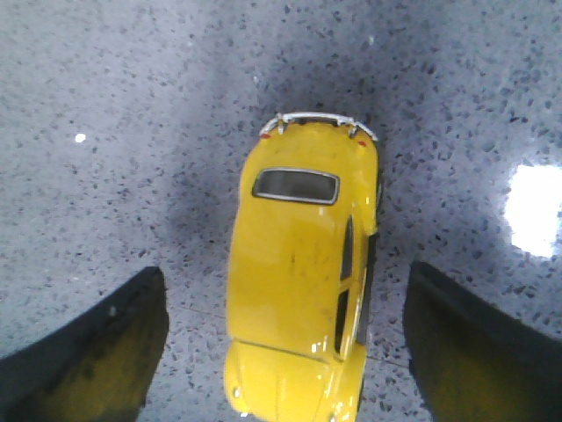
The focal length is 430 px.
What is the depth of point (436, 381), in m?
0.094
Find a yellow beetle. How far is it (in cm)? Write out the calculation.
Position in the image: (305, 226)
Edges: (230, 261), (365, 272)
Apparent size = sqrt((365 - 230)^2 + (272 - 261)^2) = 135 px
Physical size ≈ 4.2 cm
Depth = focal length * physical size / apparent size = 430 * 4.2 / 135 = 13.4 cm
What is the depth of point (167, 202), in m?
0.176
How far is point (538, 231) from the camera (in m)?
0.136
